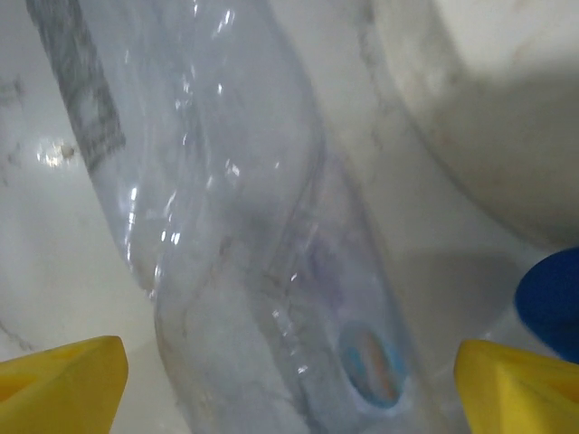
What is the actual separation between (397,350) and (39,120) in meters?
0.137

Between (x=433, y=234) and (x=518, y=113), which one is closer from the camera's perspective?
(x=518, y=113)

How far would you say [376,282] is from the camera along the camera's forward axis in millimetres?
120

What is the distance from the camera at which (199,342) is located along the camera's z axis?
11.2 cm

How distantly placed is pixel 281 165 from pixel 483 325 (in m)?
0.090

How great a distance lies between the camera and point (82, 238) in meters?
0.109

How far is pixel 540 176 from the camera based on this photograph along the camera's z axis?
9.0 cm

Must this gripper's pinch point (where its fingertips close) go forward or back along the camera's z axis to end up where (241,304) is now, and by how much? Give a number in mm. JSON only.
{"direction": "forward", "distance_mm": 21}

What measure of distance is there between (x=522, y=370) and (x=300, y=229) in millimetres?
69

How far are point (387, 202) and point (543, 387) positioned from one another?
0.069m

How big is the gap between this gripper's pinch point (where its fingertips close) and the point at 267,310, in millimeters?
24

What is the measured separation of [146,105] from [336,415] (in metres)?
0.118

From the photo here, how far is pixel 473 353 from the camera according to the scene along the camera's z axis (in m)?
0.085

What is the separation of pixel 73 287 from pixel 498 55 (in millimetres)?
129

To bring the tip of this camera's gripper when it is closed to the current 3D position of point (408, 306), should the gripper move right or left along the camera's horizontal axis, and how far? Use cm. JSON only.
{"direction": "right", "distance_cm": 4.0}

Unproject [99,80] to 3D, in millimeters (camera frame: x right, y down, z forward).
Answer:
(-60, -44, 112)

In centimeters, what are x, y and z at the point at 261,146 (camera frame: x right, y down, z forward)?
(-0.9, -2.4, 11.7)

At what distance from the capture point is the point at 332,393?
0.383 ft

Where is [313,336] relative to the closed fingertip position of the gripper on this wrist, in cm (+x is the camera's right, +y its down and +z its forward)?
(0.7, 0.2, 2.4)

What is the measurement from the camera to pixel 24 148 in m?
0.108

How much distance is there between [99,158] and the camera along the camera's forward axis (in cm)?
11.1

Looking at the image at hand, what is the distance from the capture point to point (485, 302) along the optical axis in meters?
0.125

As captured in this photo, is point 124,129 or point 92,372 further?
point 124,129

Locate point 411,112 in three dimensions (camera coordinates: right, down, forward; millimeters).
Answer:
(42, -37, 122)
